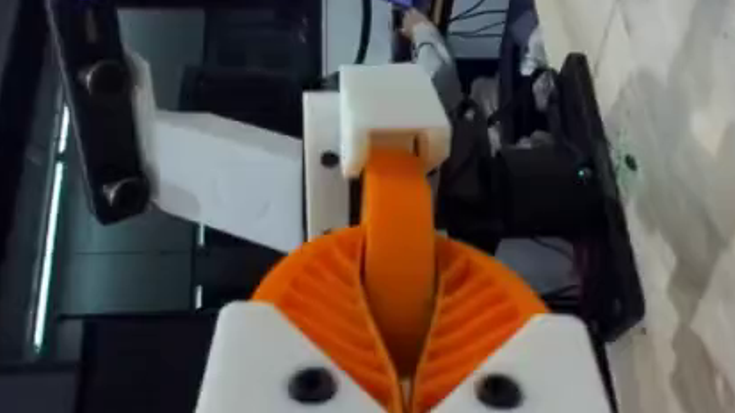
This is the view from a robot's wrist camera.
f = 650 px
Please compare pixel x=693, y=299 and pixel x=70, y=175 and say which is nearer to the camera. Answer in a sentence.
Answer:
Pretty sure it's pixel x=693, y=299.
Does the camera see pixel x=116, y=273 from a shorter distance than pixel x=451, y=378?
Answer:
no
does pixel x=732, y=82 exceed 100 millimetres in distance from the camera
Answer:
yes
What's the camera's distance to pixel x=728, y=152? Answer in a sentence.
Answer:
Its depth is about 301 millimetres.
